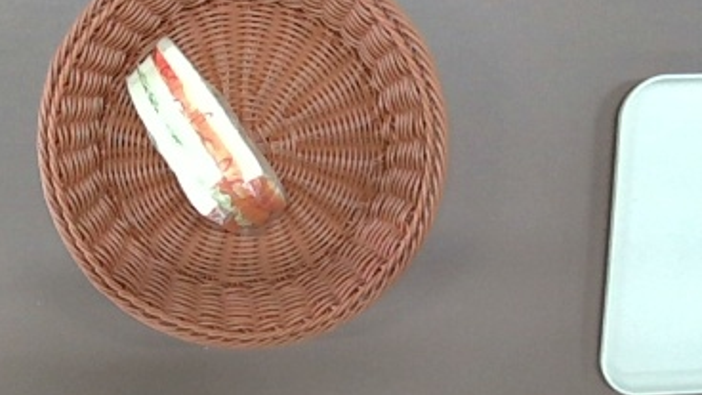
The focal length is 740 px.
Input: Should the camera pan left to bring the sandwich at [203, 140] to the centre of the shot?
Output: yes
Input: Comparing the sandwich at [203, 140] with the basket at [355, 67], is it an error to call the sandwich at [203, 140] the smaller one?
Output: no
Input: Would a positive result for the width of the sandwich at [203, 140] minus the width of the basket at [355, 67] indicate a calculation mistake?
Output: yes
